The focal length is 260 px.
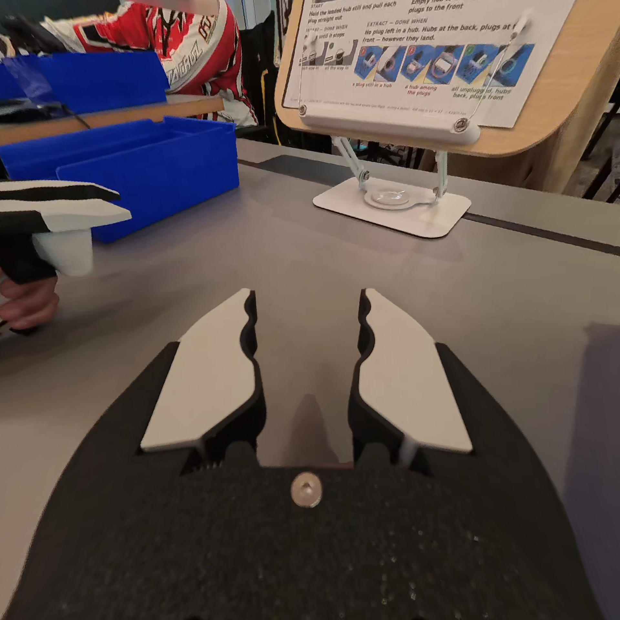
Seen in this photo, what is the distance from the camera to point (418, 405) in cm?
7.0

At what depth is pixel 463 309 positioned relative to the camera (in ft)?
0.840

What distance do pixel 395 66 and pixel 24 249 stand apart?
38.5cm

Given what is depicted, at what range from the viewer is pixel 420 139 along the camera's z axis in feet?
0.910

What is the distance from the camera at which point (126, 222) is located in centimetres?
37.7

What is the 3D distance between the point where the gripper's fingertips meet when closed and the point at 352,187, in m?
0.415

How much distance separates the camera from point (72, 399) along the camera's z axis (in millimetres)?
201

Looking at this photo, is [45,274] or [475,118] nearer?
[45,274]

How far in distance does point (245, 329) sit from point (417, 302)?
0.217 meters

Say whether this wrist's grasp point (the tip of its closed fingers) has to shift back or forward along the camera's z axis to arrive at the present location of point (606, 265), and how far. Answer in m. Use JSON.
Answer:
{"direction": "forward", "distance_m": 0.154}

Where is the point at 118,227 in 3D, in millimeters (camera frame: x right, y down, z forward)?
(-273, -117, 371)

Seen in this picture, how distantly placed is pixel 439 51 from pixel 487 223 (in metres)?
0.221

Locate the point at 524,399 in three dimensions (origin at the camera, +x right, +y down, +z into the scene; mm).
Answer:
(156, 65, 189)

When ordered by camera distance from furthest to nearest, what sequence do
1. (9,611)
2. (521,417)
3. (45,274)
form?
(45,274) > (521,417) > (9,611)

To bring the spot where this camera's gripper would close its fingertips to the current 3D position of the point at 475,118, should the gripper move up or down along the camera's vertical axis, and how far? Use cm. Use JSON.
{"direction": "up", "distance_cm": 17.6}

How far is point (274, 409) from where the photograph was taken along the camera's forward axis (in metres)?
0.190

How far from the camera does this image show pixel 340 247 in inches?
13.62

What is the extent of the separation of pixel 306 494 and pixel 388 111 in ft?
1.193

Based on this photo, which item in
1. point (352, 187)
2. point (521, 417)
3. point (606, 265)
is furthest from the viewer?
point (352, 187)

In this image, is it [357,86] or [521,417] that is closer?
[521,417]

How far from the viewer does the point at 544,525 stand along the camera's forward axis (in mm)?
48

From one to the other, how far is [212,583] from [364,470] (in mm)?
30

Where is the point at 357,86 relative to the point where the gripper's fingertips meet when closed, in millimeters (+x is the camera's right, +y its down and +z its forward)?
(57, -253, 162)

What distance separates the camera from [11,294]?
0.212 metres

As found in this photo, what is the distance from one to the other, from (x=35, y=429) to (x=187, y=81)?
3.804 feet

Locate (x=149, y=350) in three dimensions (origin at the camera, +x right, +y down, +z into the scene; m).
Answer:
(-0.143, 0.036, 0.233)

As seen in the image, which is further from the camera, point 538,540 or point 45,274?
point 45,274
